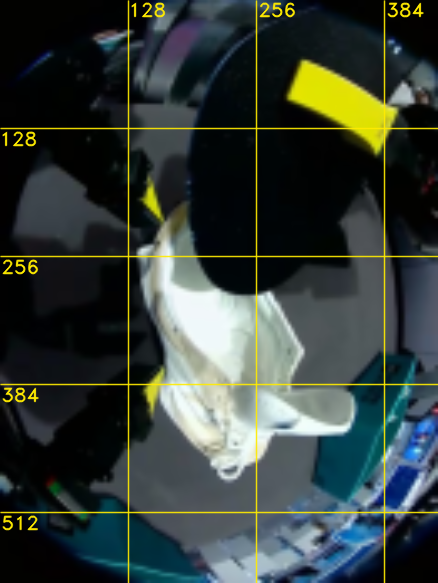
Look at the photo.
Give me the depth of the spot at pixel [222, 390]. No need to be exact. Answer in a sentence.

That's 10 cm.

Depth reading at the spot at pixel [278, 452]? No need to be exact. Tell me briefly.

Close to 26 cm.

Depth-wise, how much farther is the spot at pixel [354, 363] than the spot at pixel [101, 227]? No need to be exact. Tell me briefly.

Around 21 cm deeper.

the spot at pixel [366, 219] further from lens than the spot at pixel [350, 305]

yes

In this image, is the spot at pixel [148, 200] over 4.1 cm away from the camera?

yes

